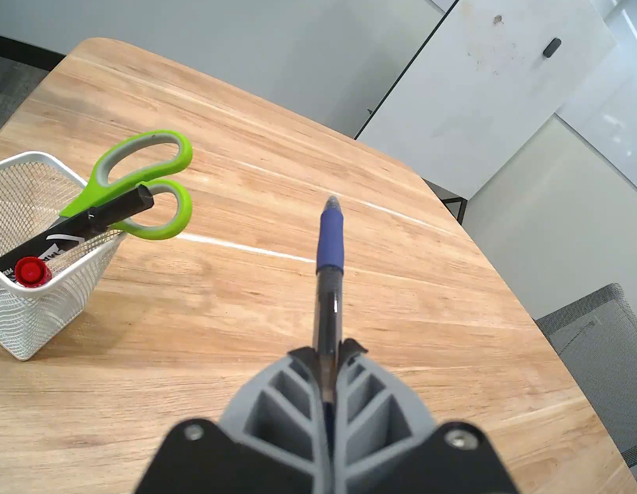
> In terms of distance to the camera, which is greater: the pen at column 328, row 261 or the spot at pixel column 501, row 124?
The spot at pixel column 501, row 124.
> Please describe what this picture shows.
A gripper holds a pen with a blue grip above a wooden table, on which a white mesh basket contains green-handled scissors and markers, with a whiteboard and a grey mesh chair in the background.
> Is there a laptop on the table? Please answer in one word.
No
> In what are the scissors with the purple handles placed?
The handles are green; a white mesh basket.
